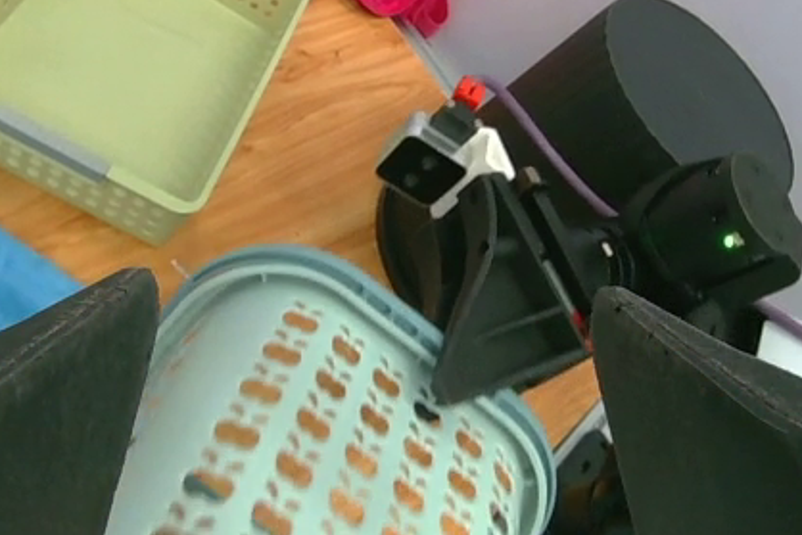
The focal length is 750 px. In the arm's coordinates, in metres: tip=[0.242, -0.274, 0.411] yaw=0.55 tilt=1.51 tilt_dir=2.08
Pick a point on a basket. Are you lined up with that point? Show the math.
Basket: pixel (327, 488)
Spot straight below the gripper: (168, 475)
Offset right in the picture ≈ 0.058 m
Offset up in the picture ≈ 0.005 m
Picture right, in the arm's axes = (cos(yaw), sin(yaw)) = (cos(0.55), sin(0.55)) = (0.853, 0.523)
Picture up, in the arm's axes = (-sin(yaw), cos(yaw)) = (-0.523, 0.853)
Move = offset right × picture right + offset up × picture up = 0.058 × (0.853, 0.523) + 0.005 × (-0.523, 0.853) = (0.047, 0.035) m
Target = tip + move = (0.242, -0.274) + (0.047, 0.035) = (0.289, -0.239) m
Distance to move = √(0.047² + 0.035²) = 0.059 m
Lined up (within 0.02 m)? 0.059 ≥ 0.02, so no
